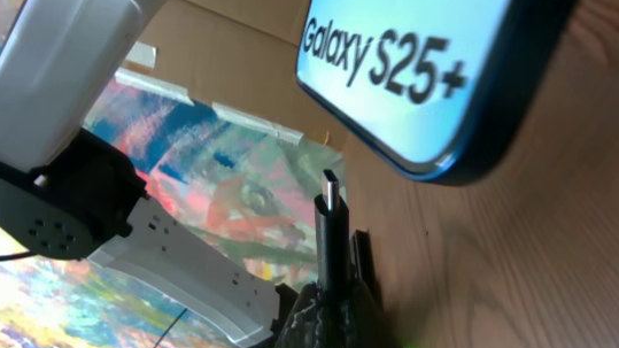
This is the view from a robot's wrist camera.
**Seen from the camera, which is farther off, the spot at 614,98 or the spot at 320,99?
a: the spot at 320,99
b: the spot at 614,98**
b

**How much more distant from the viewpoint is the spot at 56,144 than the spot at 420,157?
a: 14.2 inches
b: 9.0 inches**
b

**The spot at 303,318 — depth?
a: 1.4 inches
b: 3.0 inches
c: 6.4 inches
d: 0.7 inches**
b

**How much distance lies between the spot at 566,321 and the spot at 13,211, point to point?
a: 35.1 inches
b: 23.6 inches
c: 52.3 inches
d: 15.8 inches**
d

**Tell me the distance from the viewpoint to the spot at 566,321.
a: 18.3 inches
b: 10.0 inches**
b

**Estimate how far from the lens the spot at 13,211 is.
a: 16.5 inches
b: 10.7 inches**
b

